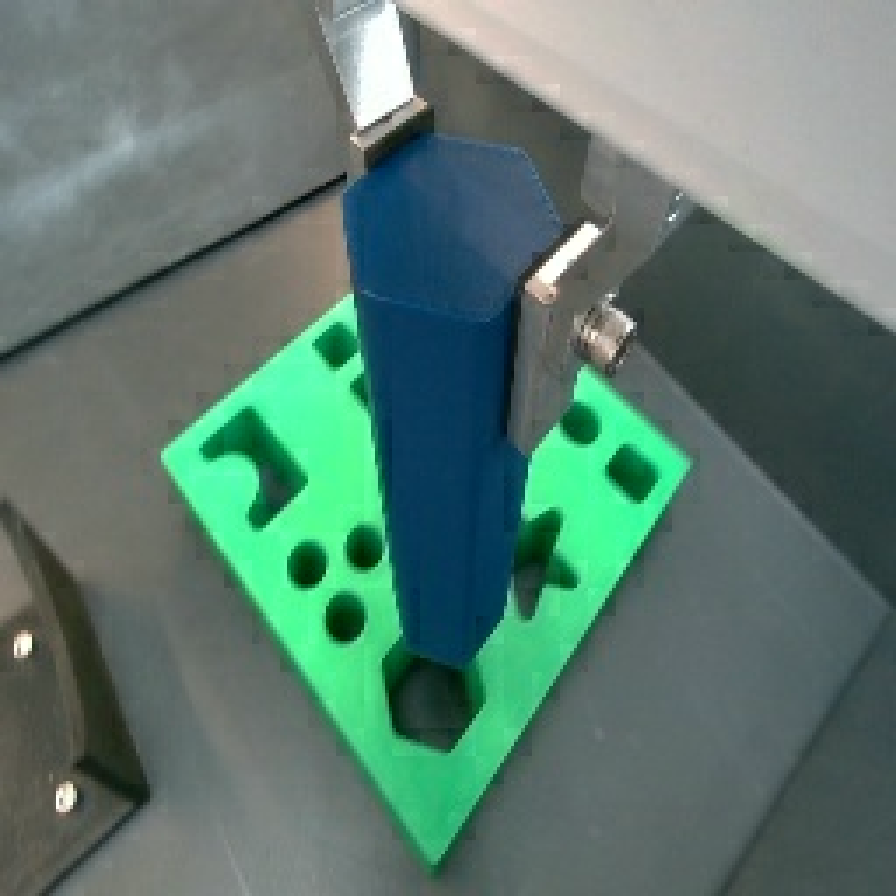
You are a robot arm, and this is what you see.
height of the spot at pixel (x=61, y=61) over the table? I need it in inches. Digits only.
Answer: 3.8
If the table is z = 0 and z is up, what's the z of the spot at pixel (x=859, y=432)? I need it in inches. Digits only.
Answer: 2.3
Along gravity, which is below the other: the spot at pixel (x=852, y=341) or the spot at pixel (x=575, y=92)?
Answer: spot at pixel (x=852, y=341)
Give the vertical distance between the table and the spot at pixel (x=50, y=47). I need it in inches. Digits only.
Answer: 4.0
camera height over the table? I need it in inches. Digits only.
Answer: 12.7
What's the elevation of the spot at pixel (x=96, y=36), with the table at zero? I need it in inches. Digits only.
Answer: 4.0
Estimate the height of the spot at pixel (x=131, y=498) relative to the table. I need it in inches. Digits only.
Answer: 0.0
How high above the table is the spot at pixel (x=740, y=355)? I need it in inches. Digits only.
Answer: 1.7
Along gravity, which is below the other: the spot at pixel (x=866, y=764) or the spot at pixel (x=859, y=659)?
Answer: spot at pixel (x=859, y=659)
